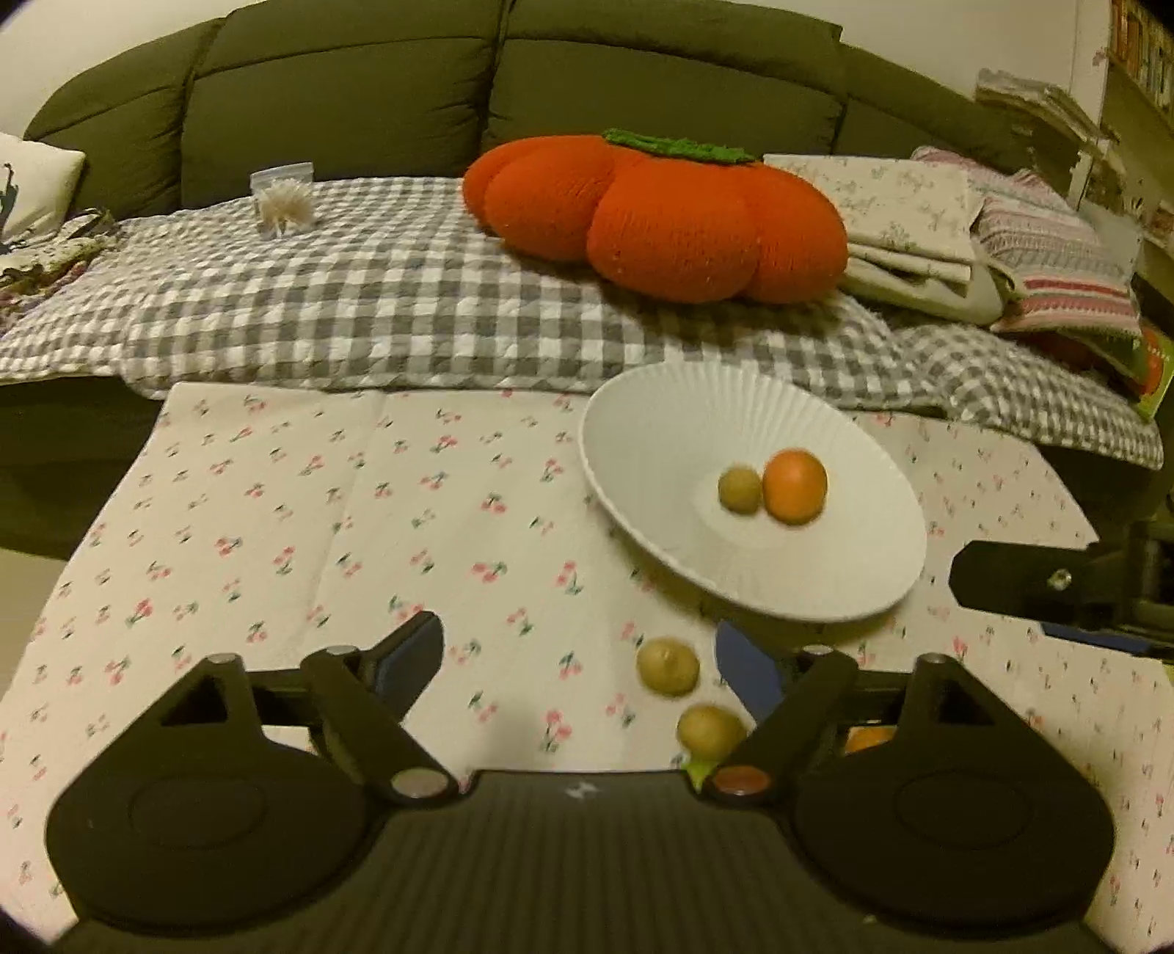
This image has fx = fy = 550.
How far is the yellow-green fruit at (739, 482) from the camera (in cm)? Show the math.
Actual size: about 2.8 cm
Edge pixels: (739, 464), (739, 514)
Size in pixels = 514 - 464 = 50 px
Depth = focal length * actual size / size in pixels = 550 * 2.8 / 50 = 30.8 cm
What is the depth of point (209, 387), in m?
0.33
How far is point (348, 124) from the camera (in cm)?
65.4
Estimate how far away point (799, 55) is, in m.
0.63
